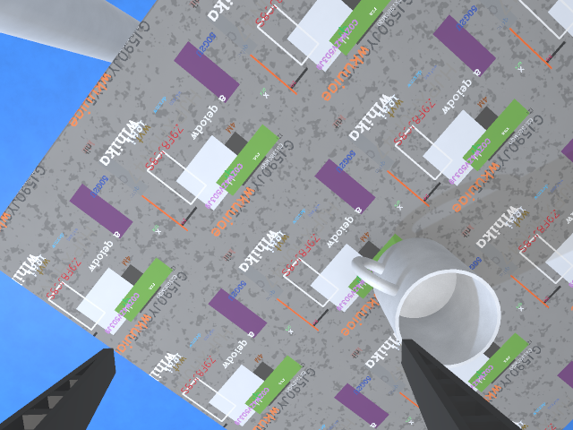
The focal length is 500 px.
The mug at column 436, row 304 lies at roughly 50.8 cm from the camera.
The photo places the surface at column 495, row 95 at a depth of 47.0 cm.
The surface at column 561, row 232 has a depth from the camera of 49.9 cm.
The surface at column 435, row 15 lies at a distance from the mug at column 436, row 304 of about 27.7 cm.
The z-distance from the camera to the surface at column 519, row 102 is 47.1 cm.
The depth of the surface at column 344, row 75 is 46.4 cm.
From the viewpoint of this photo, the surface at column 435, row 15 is 45.4 cm away.
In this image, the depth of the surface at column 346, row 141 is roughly 47.6 cm.
